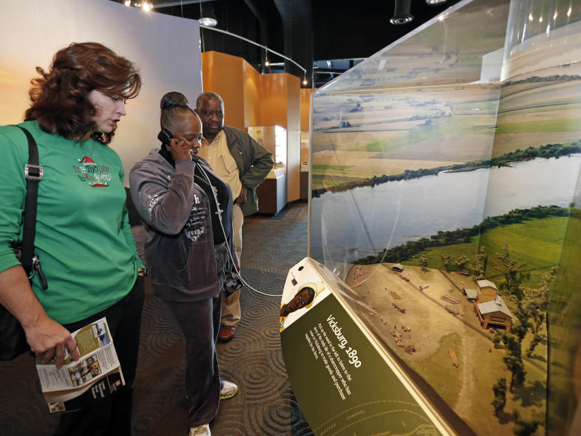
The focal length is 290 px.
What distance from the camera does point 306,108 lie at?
344 inches

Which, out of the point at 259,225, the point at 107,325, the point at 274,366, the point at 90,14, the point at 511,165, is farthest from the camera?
the point at 259,225

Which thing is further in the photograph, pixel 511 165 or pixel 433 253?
pixel 433 253

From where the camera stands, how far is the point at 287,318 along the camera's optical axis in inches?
52.8

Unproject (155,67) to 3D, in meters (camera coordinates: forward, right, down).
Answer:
(2.93, -1.36, -1.52)

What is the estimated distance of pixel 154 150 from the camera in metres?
1.19

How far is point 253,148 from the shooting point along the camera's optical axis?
240 centimetres

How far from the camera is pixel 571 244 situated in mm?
482

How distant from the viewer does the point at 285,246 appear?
14.8 ft

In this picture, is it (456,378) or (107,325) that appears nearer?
(456,378)

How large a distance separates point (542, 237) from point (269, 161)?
6.88 feet

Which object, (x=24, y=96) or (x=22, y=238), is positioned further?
(x=24, y=96)

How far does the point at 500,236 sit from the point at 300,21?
810cm

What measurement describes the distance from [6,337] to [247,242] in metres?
3.92

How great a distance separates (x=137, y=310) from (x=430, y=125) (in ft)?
3.87

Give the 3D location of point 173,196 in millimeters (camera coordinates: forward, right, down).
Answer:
(1028, -415, -76)

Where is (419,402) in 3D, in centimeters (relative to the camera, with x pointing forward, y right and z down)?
(66, 29, 41)

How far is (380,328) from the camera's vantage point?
907mm

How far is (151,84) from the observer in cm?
293

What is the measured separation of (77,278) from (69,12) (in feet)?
8.39

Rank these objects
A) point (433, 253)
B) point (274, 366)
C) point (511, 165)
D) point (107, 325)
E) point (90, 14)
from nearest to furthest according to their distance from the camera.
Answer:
point (511, 165), point (433, 253), point (107, 325), point (274, 366), point (90, 14)

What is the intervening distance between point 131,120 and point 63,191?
237cm

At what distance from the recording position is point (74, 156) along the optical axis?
0.90m
